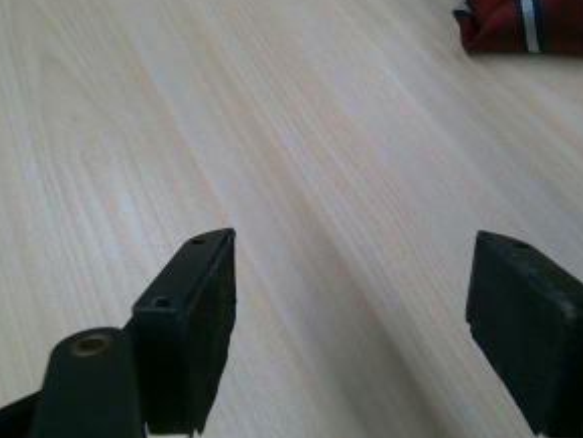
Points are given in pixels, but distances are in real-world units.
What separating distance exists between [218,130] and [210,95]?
16 millimetres

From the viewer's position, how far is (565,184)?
0.474 feet

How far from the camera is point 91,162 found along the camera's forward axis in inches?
7.02

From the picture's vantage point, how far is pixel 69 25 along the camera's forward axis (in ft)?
0.66

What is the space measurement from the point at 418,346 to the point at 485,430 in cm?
3.0

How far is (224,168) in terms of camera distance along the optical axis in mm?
167

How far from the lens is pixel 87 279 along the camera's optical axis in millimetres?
164

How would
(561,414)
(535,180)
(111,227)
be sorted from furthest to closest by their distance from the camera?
(111,227), (535,180), (561,414)

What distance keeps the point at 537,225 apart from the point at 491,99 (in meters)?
0.05

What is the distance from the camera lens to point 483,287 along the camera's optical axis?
0.300 feet

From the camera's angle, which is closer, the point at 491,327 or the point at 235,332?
the point at 491,327

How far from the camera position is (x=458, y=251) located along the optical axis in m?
0.14

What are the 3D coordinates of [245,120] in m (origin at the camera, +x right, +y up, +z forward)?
(-0.018, 0.038, 0.172)

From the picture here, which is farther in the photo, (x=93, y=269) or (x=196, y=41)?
(x=196, y=41)

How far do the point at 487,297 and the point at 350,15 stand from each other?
5.29 inches

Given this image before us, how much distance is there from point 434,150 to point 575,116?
5.1cm

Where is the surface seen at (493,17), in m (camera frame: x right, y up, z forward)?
(0.071, 0.071, 0.152)

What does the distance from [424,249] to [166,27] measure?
143 millimetres

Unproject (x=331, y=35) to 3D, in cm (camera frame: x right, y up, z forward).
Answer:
(1.6, 7.4, 17.7)

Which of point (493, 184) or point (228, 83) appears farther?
point (228, 83)

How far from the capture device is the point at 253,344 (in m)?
0.15

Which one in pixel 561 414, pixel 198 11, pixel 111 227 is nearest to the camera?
pixel 561 414

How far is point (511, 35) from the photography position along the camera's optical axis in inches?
5.99
